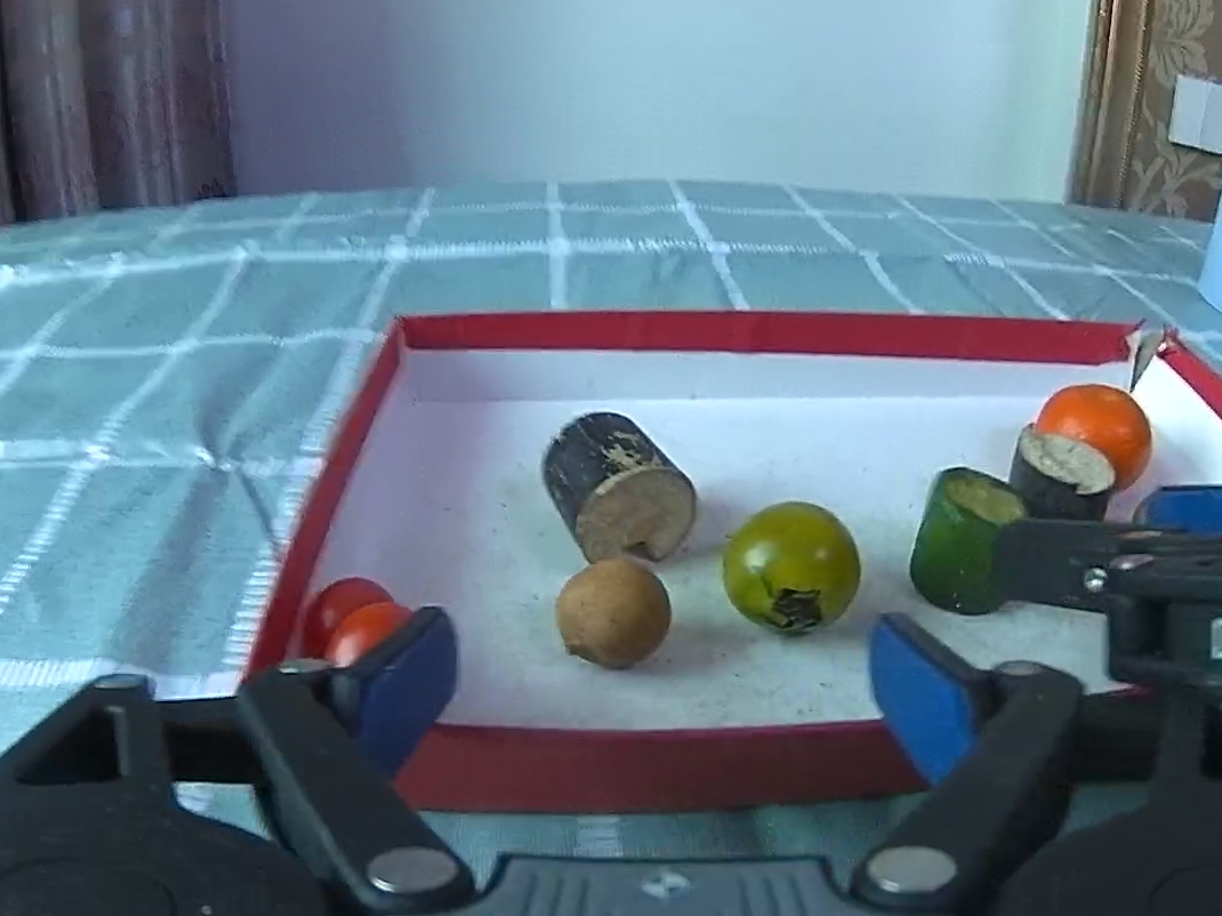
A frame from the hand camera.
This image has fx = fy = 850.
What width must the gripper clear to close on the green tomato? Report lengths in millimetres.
around 34 millimeters
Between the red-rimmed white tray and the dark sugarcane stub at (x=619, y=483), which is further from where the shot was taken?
the dark sugarcane stub
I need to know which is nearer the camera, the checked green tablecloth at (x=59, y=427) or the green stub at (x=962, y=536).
the green stub
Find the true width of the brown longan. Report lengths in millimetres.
around 27 millimeters
